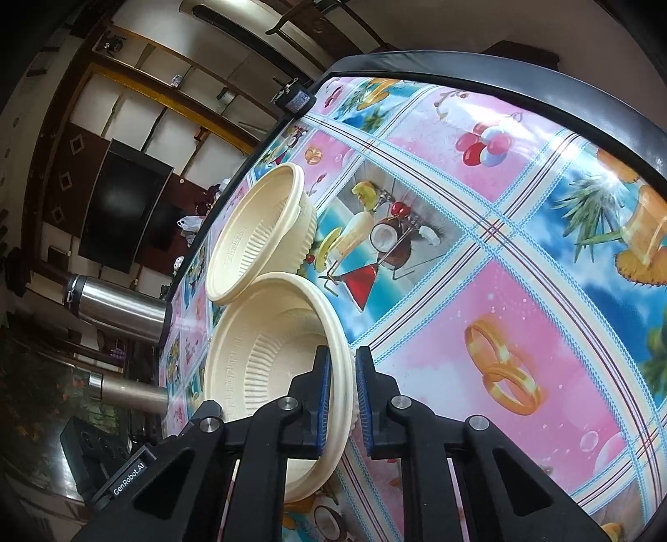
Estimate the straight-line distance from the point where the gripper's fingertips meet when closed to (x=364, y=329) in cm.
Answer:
3.2

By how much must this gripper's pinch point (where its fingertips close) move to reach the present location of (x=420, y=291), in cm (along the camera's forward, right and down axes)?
(0.8, 4.3, -3.4)

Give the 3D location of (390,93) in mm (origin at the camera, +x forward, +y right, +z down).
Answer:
(213, 54, -207)

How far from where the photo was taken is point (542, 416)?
0.075 m

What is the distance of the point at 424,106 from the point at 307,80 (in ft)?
5.785

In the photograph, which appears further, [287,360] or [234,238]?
[234,238]

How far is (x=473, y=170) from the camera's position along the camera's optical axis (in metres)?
0.131

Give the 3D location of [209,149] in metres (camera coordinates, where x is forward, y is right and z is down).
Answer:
(1.776, -1.135, -1.186)

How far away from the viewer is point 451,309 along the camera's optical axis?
0.122m

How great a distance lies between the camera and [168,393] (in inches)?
16.21

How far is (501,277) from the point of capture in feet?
0.351

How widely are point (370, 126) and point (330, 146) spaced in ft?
0.191

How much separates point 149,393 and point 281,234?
0.482 m

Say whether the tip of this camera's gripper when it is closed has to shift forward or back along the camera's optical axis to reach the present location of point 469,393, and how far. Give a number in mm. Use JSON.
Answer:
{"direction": "back", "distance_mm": 27}

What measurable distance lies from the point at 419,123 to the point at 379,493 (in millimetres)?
263

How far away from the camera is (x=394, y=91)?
0.210 m

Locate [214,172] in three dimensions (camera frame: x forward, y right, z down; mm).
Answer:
(1948, -1139, -1031)

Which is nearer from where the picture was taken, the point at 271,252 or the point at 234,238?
the point at 271,252

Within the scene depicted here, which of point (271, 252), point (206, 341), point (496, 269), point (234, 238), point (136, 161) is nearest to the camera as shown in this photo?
point (496, 269)

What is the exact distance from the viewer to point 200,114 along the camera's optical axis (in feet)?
4.814

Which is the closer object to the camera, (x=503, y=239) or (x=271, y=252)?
(x=503, y=239)

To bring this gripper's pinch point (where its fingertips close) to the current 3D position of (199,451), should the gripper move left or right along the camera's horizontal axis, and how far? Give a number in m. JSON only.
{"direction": "left", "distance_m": 0.041}

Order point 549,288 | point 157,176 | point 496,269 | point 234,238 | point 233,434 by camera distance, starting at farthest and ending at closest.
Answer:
point 157,176
point 234,238
point 496,269
point 549,288
point 233,434

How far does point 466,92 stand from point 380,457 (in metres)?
0.248

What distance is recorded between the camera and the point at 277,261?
0.183 m

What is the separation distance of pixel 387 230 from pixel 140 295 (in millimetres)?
615

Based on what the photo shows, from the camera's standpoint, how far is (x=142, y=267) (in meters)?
2.149
